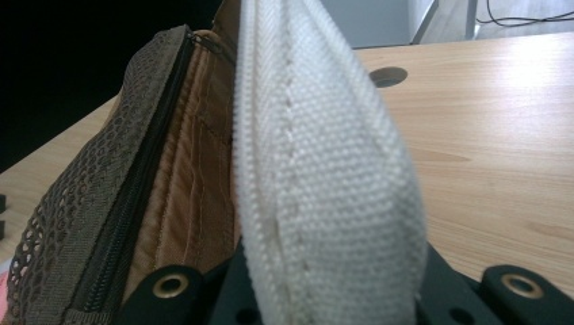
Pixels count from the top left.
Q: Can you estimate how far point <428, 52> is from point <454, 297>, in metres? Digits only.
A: 0.385
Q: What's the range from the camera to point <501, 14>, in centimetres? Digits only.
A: 167.9
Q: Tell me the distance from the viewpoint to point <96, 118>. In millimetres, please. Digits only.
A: 554
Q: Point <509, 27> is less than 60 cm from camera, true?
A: no
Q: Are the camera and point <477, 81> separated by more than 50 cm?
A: no
